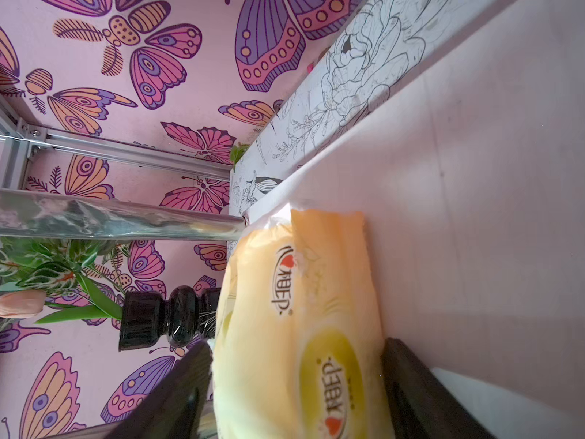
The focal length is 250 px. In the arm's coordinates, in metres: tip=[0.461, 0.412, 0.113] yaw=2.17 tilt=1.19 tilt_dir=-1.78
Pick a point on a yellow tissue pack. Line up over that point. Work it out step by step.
Yellow tissue pack: at (299, 381)
Where the gripper would land: (366, 346)
Gap right in the picture ~ 0.013 m, ignoring height (the point only appears left of the landing spot because of the viewpoint)
Gap up in the picture ~ -0.004 m
Picture right, in the arm's axes = (cos(yaw), sin(yaw)) = (cos(2.17), sin(2.17)) = (-0.564, 0.826)
Picture up, in the arm's axes = (-sin(yaw), cos(yaw)) = (-0.826, -0.564)
Move = gap right * picture right + gap up * picture up = 0.013 * (-0.564, 0.826) + (-0.004) * (-0.826, -0.564) = (-0.004, 0.013) m
Target = tip + move = (0.461, 0.412) + (-0.004, 0.013) = (0.457, 0.425) m
Distance to move = sqrt((-0.004)**2 + 0.013**2) = 0.014 m
Lined up to begin with (within 0.02 m)? 0.014 < 0.02, so yes
